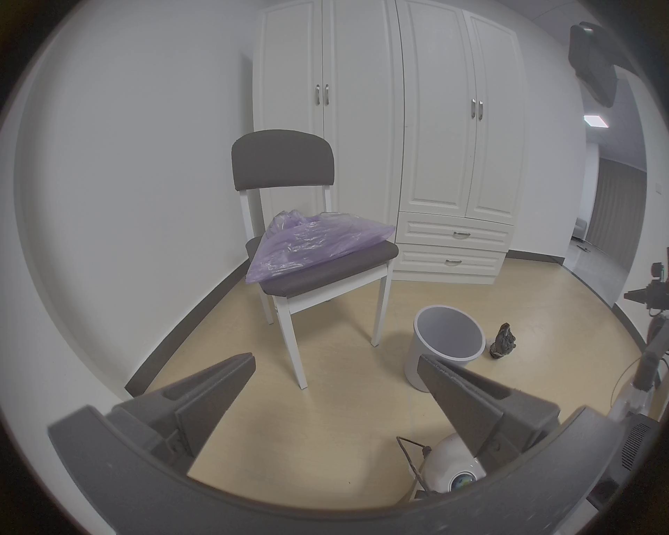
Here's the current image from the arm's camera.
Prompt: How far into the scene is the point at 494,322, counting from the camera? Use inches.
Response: 29.2 inches.

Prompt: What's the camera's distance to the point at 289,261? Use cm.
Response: 34.1 centimeters.

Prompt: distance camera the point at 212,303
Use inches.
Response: 35.3 inches.

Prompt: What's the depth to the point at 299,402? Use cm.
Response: 50.2 centimeters.

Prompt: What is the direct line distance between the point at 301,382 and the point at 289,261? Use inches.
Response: 16.8 inches.

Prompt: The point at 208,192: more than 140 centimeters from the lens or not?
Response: No.

